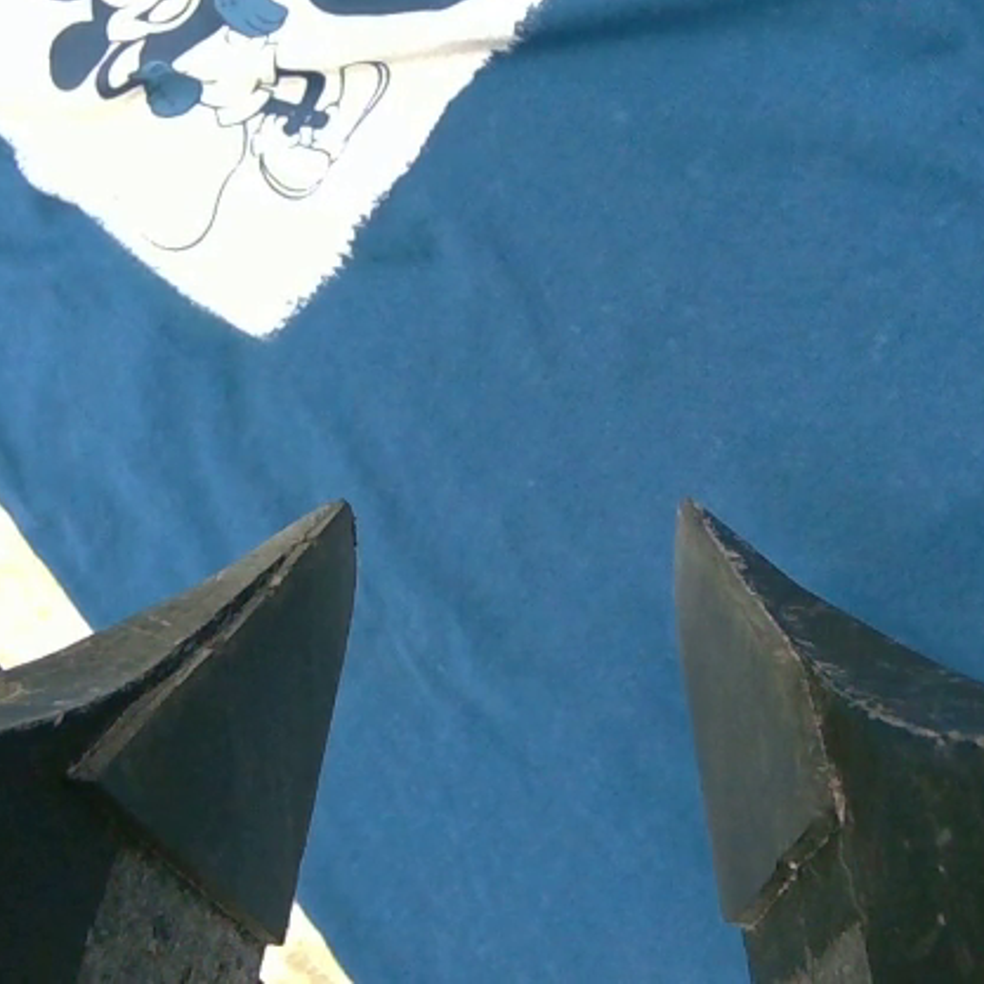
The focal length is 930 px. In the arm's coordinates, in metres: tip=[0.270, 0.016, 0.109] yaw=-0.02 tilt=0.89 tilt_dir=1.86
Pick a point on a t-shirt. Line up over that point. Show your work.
T-shirt: pixel (501, 199)
Spot straight below the gripper: (659, 469)
Error right in the image ≈ -0.043 m
Error up in the image ≈ 0.072 m
Image right, in the arm's axes = (cos(yaw), sin(yaw)) = (cos(-0.02), sin(-0.02)) = (1.000, -0.020)
Image up, in the arm's axes = (-sin(yaw), cos(yaw)) = (0.020, 1.000)
Move = error right * image right + error up * image up = -0.043 * (1.000, -0.020) + 0.072 * (0.020, 1.000) = (-0.042, 0.073) m
Goal = tip + move = (0.270, 0.016) + (-0.042, 0.073) = (0.228, 0.089) m
Length of the move = sqrt((-0.042)^2 + 0.073^2) = 0.084 m
Lined up before the move (within 0.02 m)? 0.084 >= 0.02, so no
